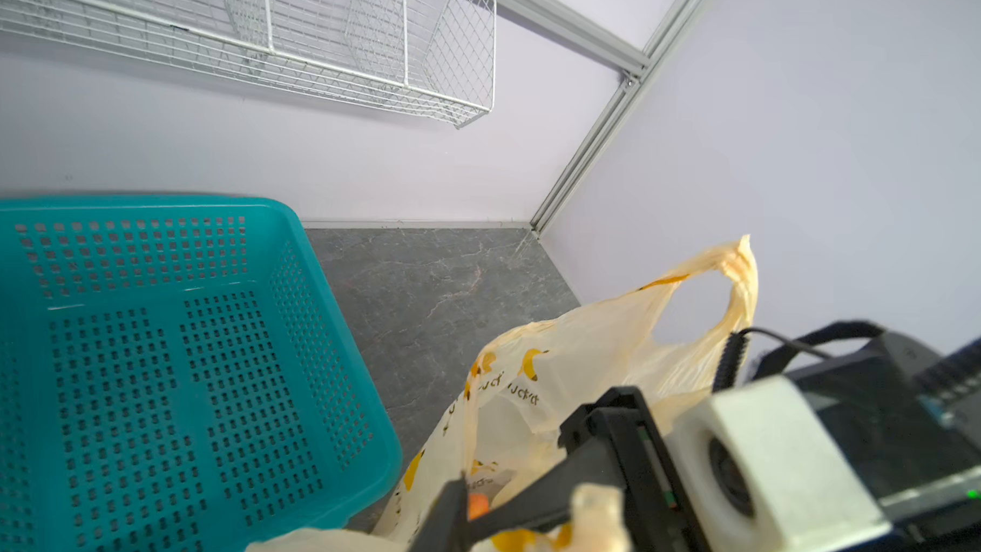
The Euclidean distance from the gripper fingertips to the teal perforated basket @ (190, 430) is 16.5 inches.
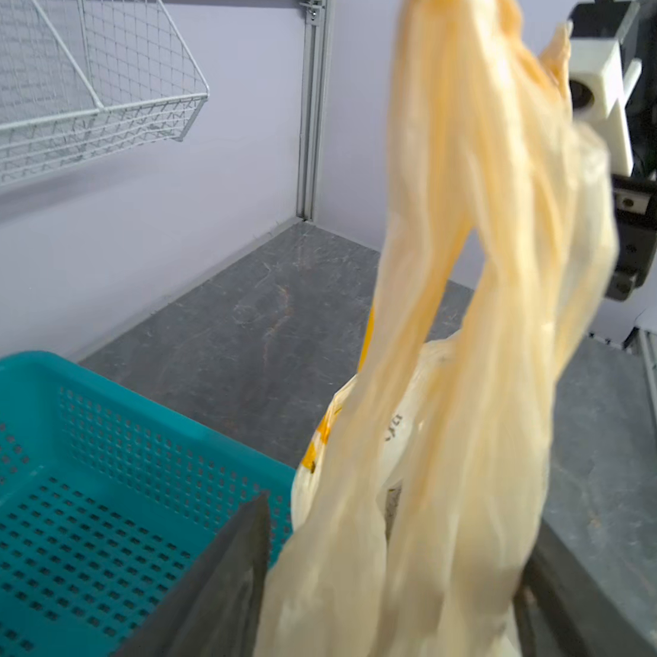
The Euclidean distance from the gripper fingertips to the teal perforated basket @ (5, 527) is 17.0 inches.
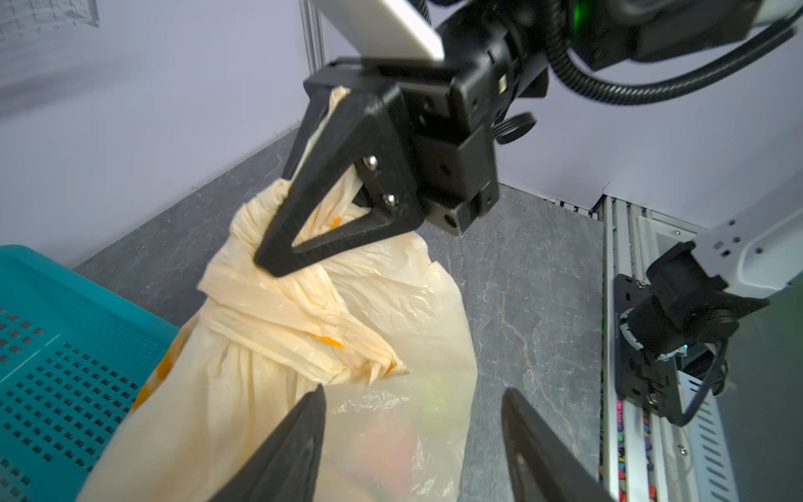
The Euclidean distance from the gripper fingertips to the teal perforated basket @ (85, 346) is 17.7 inches.
